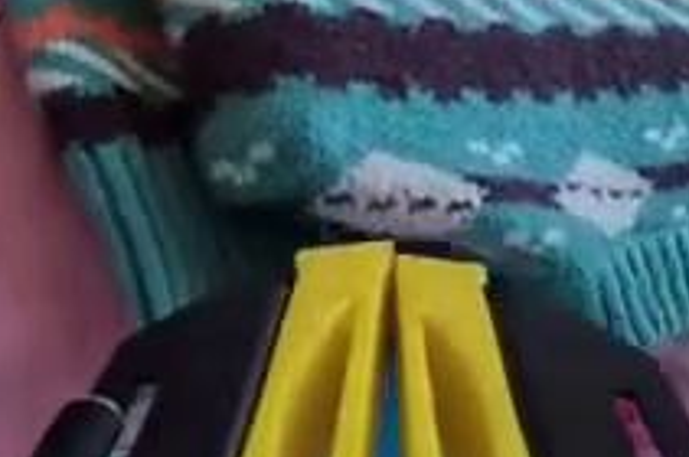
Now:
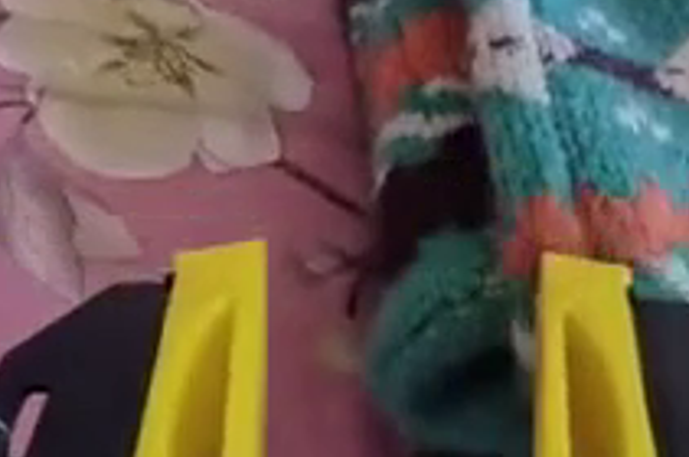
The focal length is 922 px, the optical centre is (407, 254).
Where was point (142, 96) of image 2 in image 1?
out of view
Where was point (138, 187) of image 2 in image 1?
out of view
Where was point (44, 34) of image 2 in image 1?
out of view
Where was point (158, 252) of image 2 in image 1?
out of view
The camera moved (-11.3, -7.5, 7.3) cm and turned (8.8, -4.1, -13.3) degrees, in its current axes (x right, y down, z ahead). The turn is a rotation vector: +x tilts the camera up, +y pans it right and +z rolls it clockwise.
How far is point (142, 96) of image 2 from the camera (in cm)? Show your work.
Same point in image 1: out of view, so can't triangulate
Estimated depth ≈ 30.6 cm
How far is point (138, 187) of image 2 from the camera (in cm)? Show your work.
Same point in image 1: out of view, so can't triangulate
Estimated depth ≈ 28.8 cm
